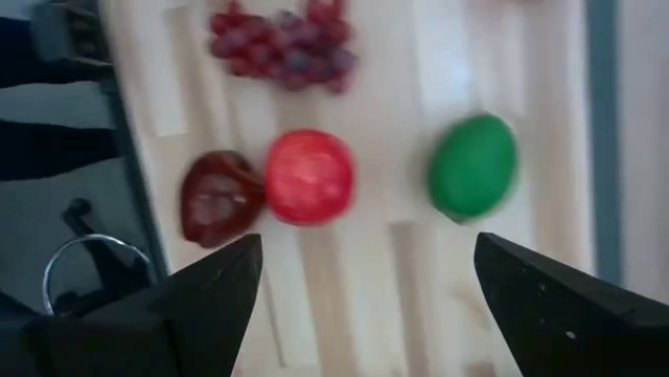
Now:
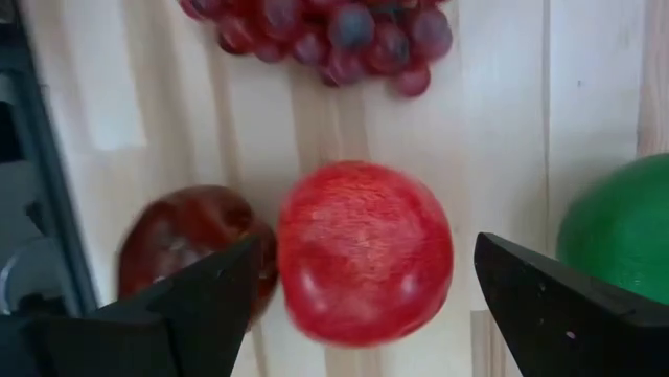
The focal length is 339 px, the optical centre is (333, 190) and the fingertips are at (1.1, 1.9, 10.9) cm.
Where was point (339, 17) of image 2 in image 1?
[288, 54]
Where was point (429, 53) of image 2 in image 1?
[341, 70]
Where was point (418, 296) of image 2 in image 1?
[337, 195]
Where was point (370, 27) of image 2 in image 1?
[306, 59]
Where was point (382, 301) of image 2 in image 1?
[317, 196]
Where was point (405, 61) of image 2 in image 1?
[328, 74]
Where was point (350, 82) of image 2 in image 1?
[301, 87]
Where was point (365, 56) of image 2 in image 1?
[305, 73]
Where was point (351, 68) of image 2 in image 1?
[299, 80]
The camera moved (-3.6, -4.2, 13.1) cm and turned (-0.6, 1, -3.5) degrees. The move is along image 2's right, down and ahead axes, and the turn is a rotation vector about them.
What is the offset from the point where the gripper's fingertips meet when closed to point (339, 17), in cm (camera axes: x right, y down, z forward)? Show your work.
Same point in image 1: (288, 54)
Lens distortion: small
With the camera's turn undone = (288, 54) rotated by (0.6, -1, 3.5) degrees = (290, 47)
Parallax in x = 290 - 339 = -49 px
Pixels from centre = 290 - 333 = -43 px
Depth = (focal length * move right - pixels from centre * move ahead) / parallax = (339 * (-3.6) - (-43) * 13.1) / (-49) = (-1220.4 - (-563.3)) / (-49) = -657.1 / (-49) = 13.4 cm
Right of the camera = (x - centre x) * depth / focal length = (339 - 333) * 13.4 / 339 = 0.2 cm
Down from the camera = (y - centre y) * depth / focal length = (17 - 190) * 13.4 / 339 = -6.8 cm
Offset = (right, down, depth) - fingertips = (0.2, -6.8, 13.4) - (1.1, 1.9, 10.9) = (-0.9, -8.7, 2.5) cm
If I closed now, would that point be between the fingertips? no
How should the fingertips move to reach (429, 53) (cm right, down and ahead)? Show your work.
Same point in image 1: (341, 70)
Lens distortion: small
With the camera's turn undone = (341, 70) rotated by (0.6, -1, 3.5) degrees = (343, 67)
Parallax in x = 343 - 429 = -86 px
Pixels from centre = 343 - 333 = 10 px
Depth = (focal length * move right - pixels from centre * move ahead) / parallax = (339 * (-3.6) - 10 * 13.1) / (-86) = (-1220.4 - 131) / (-86) = -1351.4 / (-86) = 15.7 cm
Right of the camera = (x - centre x) * depth / focal length = (429 - 333) * 15.7 / 339 = 4.4 cm
Down from the camera = (y - centre y) * depth / focal length = (53 - 190) * 15.7 / 339 = -6.3 cm
Offset = (right, down, depth) - fingertips = (4.4, -6.3, 15.7) - (1.1, 1.9, 10.9) = (3.3, -8.2, 4.8) cm
If I closed now, would that point be between the fingertips? no
